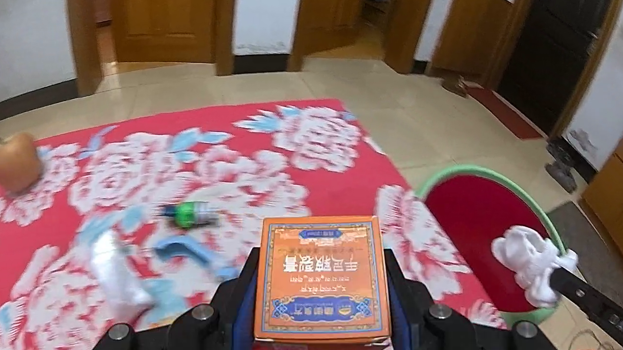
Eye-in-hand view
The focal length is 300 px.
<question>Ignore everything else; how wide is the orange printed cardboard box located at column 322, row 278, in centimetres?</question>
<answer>Best guess: 4.4 cm.</answer>
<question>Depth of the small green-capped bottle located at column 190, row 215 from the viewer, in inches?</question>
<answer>Maybe 8.8 in.</answer>
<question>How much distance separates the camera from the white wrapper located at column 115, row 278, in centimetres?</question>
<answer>Roughly 15.6 cm.</answer>
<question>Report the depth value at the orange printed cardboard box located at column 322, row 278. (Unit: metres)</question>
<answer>Maybe 0.094 m.</answer>
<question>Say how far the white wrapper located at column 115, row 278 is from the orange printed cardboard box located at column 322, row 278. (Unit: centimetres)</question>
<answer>My estimate is 15.9 cm.</answer>
